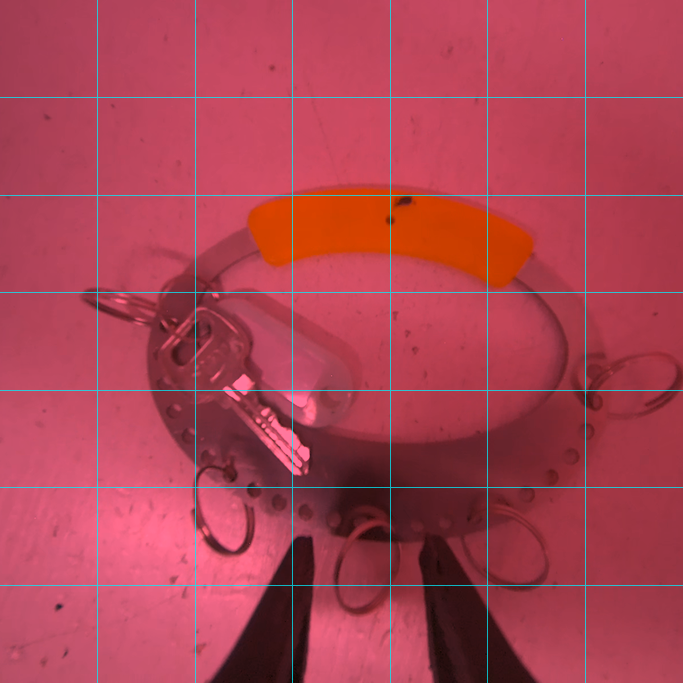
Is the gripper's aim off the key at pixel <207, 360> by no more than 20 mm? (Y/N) N
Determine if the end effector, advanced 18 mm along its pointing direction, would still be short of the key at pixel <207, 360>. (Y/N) Y
